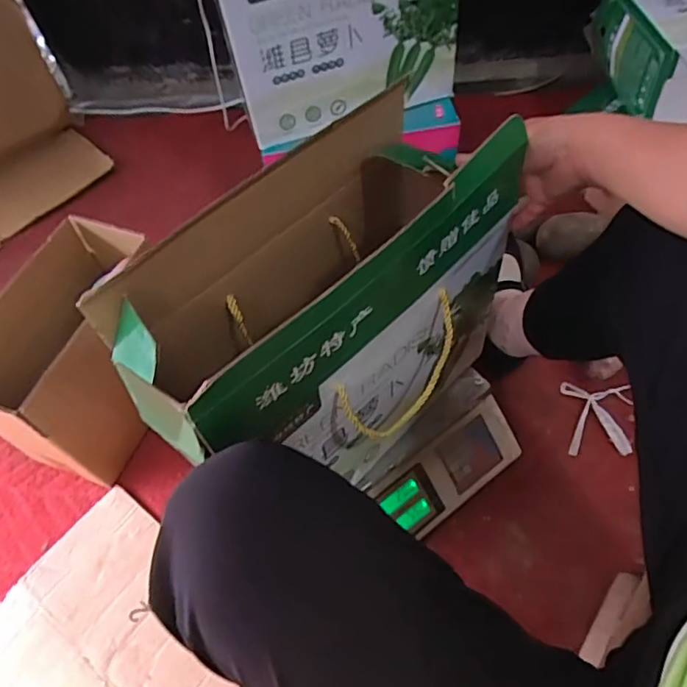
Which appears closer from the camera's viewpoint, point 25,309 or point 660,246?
point 660,246

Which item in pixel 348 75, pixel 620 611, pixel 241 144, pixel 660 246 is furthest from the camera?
pixel 241 144

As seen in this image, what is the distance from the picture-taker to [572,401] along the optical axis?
793 millimetres

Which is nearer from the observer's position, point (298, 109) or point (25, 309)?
point (25, 309)

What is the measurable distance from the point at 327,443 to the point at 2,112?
1.04 m

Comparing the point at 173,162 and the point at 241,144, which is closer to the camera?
the point at 241,144

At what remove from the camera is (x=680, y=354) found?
411mm

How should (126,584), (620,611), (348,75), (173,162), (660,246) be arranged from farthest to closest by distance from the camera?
(173,162), (348,75), (126,584), (620,611), (660,246)

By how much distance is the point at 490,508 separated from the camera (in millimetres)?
722

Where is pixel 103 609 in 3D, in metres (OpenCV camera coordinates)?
(-0.298, 0.329, 0.695)

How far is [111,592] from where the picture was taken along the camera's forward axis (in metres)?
0.70

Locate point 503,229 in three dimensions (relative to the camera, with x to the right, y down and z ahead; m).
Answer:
(0.152, -0.108, 0.532)

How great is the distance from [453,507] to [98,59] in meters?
1.20

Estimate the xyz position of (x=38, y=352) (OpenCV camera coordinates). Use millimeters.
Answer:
(-436, 13, 802)

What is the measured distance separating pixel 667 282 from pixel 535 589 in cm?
39.7

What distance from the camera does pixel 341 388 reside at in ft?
1.49

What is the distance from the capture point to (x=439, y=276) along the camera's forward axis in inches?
18.76

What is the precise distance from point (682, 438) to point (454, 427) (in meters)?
0.31

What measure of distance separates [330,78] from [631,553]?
2.608 feet

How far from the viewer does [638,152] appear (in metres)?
0.39

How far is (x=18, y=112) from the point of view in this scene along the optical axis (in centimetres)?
111.6

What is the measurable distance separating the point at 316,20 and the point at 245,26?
11.2 cm

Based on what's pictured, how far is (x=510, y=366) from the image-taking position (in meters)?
0.82
